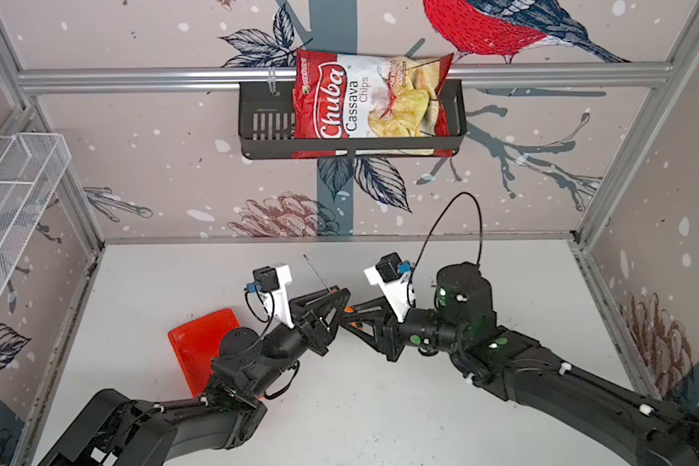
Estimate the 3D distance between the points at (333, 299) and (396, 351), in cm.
11.9
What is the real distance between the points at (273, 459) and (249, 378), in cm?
27.7
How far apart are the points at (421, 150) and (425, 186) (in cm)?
27.5
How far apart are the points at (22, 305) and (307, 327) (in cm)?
62.2
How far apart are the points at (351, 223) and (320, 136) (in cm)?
37.1
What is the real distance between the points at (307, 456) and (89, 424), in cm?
47.7
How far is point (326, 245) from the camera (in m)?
1.28
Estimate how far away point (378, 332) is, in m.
0.74
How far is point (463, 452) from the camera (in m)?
0.90
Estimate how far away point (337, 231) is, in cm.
126.6
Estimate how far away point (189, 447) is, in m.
0.58
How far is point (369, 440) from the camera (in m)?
0.91
